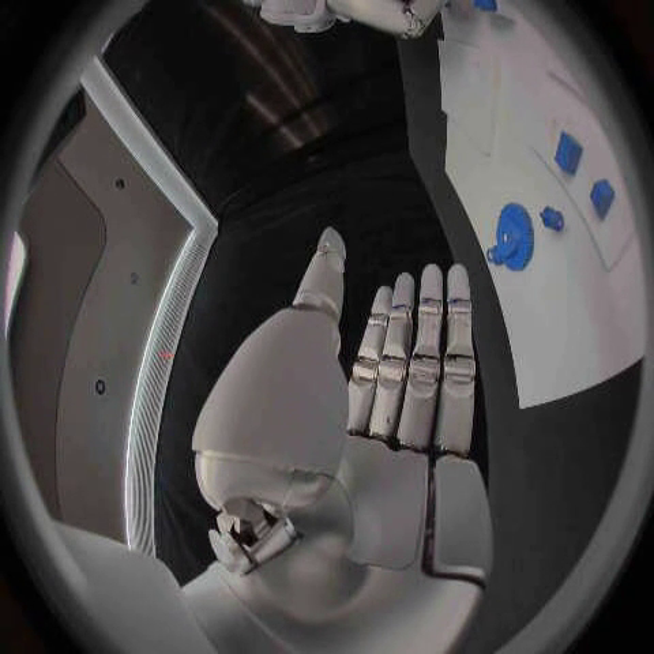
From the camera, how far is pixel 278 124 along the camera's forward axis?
0.923 metres

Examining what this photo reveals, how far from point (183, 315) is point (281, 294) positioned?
110.5cm

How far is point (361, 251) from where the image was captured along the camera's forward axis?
0.836 metres

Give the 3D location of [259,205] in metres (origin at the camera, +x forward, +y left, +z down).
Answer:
(1.341, 0.579, -0.812)

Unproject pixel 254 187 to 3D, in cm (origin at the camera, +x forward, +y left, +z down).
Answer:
(131.6, 63.6, -94.8)

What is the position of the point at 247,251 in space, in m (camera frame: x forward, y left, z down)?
(1.195, 0.583, -0.432)

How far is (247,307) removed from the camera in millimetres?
1028

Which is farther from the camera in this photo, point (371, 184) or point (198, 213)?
point (198, 213)

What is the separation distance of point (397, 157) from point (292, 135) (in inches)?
27.92

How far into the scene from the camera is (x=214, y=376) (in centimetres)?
98.6

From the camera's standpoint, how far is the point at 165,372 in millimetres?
1182

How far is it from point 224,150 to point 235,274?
2.791 feet

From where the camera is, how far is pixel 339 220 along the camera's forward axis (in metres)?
0.945

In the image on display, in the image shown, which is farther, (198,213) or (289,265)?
(198,213)

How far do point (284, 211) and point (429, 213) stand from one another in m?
0.924

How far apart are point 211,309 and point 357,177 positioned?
1.233 metres

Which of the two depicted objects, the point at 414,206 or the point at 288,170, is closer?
the point at 414,206

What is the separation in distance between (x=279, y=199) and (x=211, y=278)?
2.452 ft

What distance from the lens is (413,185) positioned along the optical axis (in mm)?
840

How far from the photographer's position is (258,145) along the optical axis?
104.5cm

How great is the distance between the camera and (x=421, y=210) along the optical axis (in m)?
0.779
